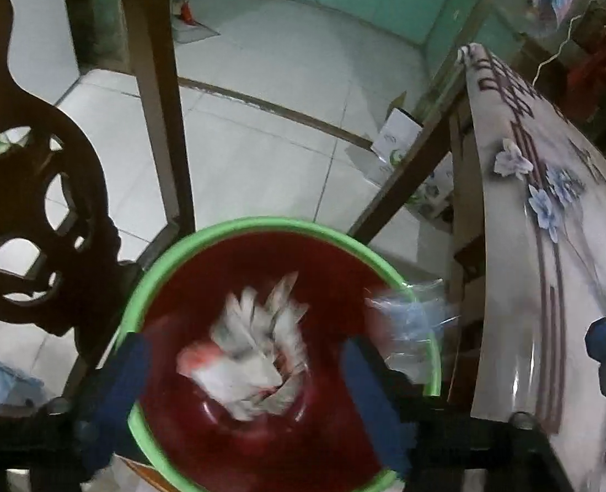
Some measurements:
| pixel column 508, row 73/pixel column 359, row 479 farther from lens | pixel column 508, row 73 |
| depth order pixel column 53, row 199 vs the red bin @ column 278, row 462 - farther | pixel column 53, row 199 |
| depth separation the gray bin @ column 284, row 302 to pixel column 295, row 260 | not in frame |
